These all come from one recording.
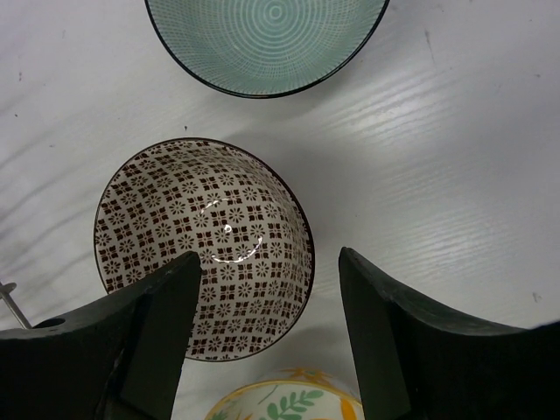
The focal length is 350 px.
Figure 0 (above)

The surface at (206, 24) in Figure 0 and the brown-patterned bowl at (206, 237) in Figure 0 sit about 124 millimeters from each other.
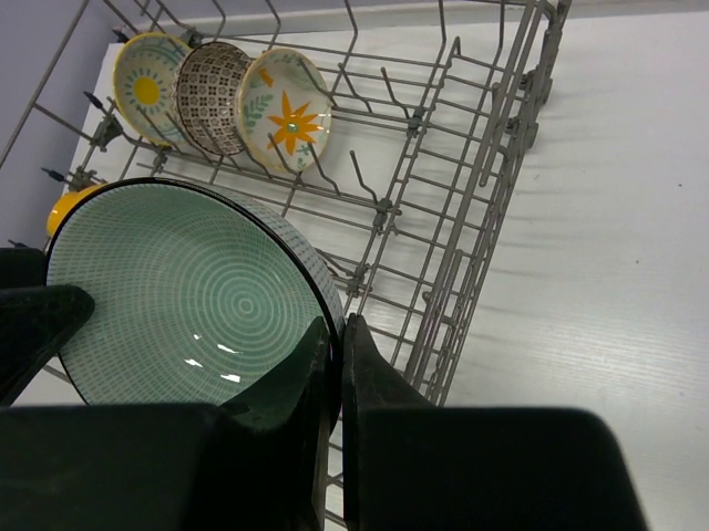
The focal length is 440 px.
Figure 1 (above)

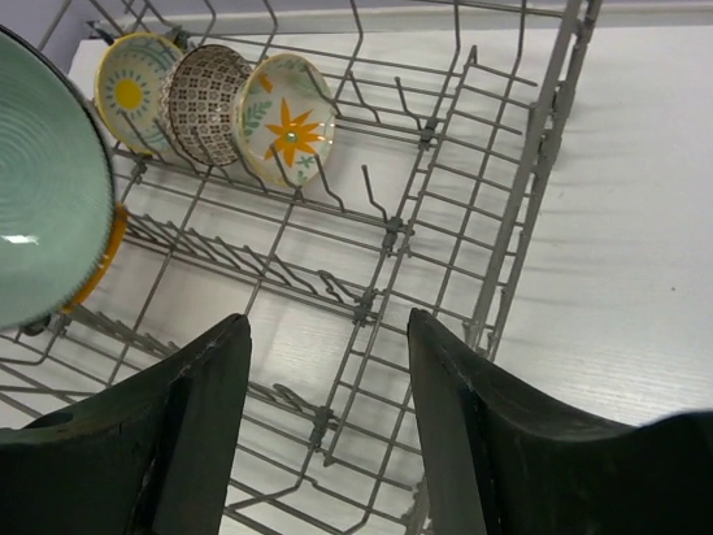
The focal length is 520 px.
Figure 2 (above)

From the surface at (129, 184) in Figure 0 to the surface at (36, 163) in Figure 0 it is 117 millimeters.
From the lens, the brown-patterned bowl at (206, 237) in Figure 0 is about 224 millimeters away.
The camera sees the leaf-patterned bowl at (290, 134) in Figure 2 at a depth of 518 millimeters.
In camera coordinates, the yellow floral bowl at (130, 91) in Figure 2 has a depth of 544 millimeters.
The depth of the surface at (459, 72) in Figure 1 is 486 millimeters.
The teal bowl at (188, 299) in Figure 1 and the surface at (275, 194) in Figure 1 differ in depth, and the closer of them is the teal bowl at (188, 299) in Figure 1.
